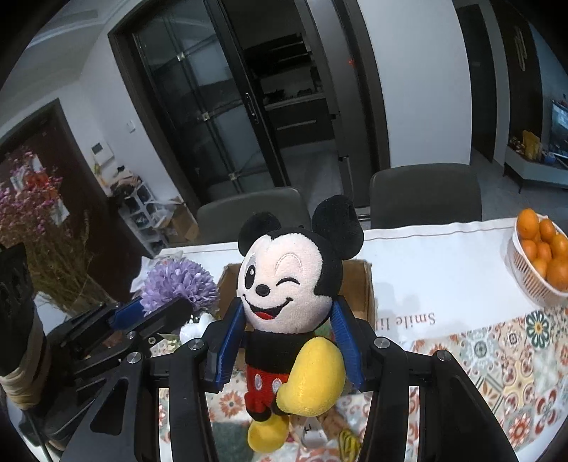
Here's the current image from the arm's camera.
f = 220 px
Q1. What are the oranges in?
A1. A white basket

Q2. What's the distance to the Mickey Mouse plush at (x=287, y=284) from the camera position (inches)? Format: JSON
A2. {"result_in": 4.0}

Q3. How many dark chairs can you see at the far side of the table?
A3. There are two dark chairs at the far side of the table.

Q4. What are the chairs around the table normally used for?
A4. They are used for sitting on.

